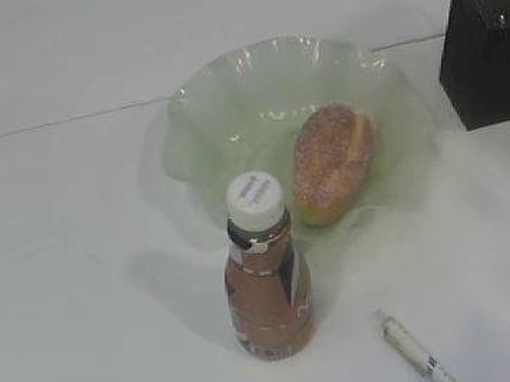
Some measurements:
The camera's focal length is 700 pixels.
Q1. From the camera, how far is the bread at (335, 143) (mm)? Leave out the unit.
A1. 546

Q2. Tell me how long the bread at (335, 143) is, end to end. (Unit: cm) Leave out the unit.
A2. 9.8

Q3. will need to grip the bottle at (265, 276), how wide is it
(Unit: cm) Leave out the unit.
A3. 5.1

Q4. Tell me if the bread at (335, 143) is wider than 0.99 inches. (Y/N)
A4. Y

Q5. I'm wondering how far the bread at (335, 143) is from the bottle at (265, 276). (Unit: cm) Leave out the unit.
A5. 16.1

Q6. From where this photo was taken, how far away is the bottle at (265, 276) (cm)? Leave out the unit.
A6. 42.8

